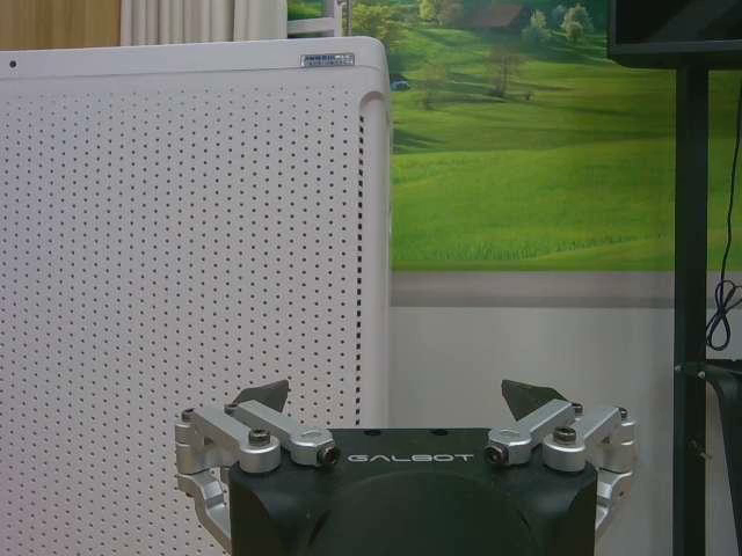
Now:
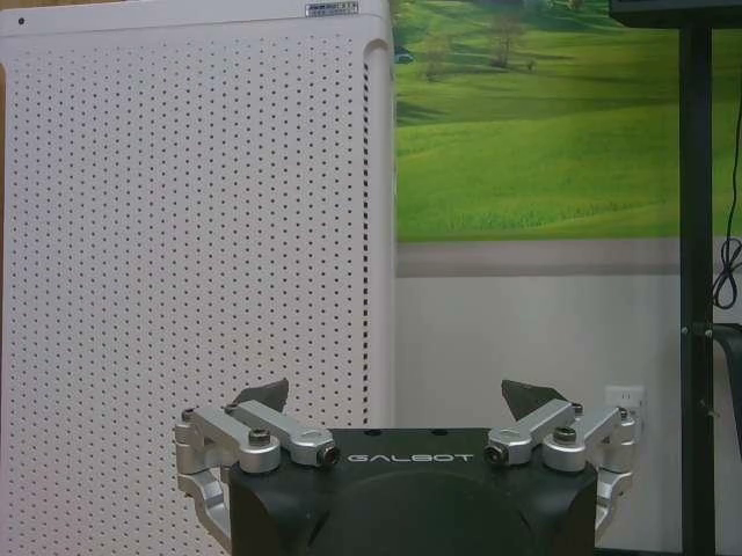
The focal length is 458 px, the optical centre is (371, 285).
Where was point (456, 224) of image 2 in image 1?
[451, 253]
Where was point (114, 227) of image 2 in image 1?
[105, 276]
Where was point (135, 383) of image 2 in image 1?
[125, 435]
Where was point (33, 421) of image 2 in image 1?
[20, 470]
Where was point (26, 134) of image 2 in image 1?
[16, 180]
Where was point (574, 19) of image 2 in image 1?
[572, 50]
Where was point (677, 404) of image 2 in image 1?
[669, 438]
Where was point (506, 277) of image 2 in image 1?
[500, 308]
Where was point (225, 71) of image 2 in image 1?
[219, 119]
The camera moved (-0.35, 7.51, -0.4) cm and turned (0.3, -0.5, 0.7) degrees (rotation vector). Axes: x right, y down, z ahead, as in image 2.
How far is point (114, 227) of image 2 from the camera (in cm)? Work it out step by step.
Same point in image 1: (105, 276)
Lens distortion: small
Without the rotation = (105, 276) rotated by (-0.3, 0.5, -0.7) degrees = (110, 282)
Shift in y = 282 - 227 = 55 px
Pixels from centre = 282 - 285 = -3 px
Depth = (focal length * move down - pixels from centre * move ahead) / shift = (458 * 7.51 - (-3) * (-0.4)) / 55 = (3439.58 - 1.2) / 55 = 3438.38 / 55 = 62.5 cm
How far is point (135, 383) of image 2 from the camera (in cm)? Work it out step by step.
Same point in image 1: (125, 435)
Lens distortion: small
Without the rotation = (125, 435) rotated by (-0.3, 0.5, -0.7) degrees = (132, 440)
Shift in y = 440 - 383 = 57 px
Pixels from centre = 440 - 285 = 155 px
Depth = (focal length * move down - pixels from centre * move ahead) / shift = (458 * 7.51 - 155 * (-0.4)) / 57 = (3439.58 - (-62)) / 57 = 3501.58 / 57 = 61.4 cm
